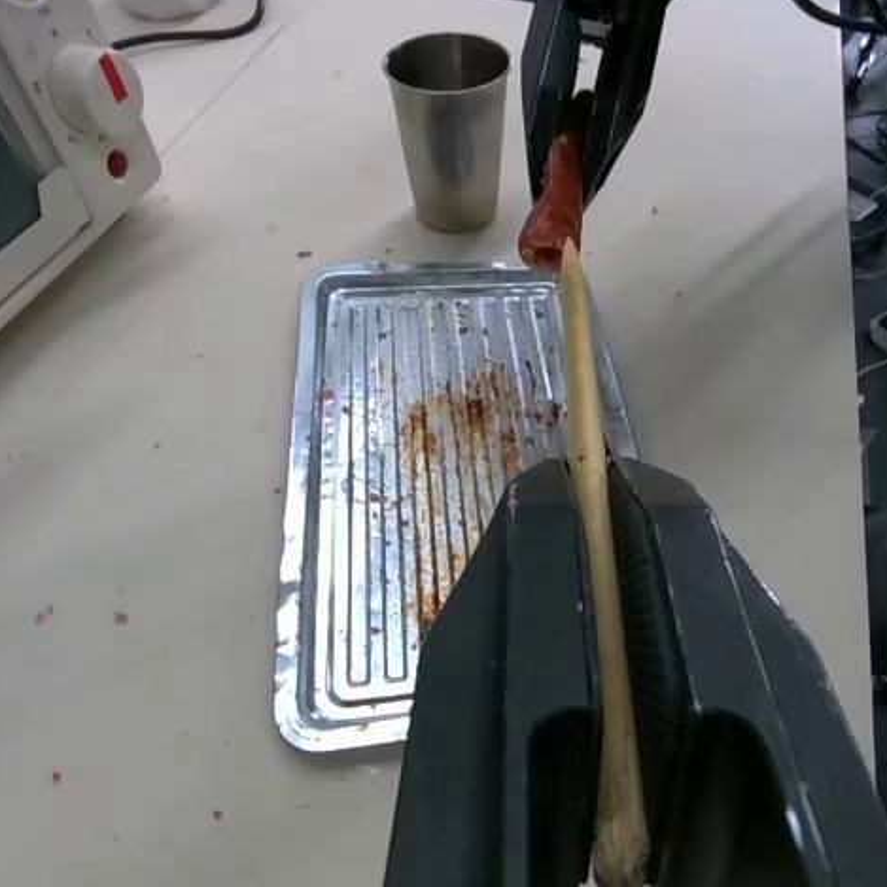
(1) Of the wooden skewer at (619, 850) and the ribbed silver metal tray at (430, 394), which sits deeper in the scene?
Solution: The ribbed silver metal tray
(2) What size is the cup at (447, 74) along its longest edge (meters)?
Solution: Around 0.10 m
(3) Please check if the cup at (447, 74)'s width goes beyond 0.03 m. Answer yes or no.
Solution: Yes
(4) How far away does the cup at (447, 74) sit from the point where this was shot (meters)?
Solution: Around 0.38 m
